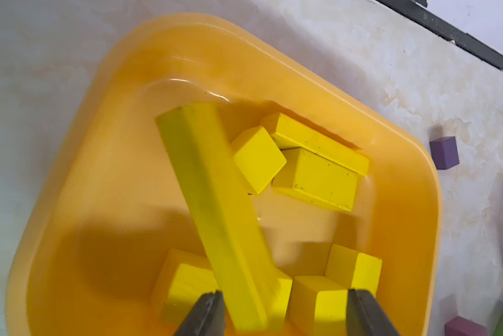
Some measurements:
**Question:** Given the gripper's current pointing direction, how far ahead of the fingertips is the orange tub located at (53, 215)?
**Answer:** Approximately 2.8 centimetres

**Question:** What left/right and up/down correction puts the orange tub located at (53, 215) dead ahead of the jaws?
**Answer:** 8.6 centimetres left / 1.2 centimetres up

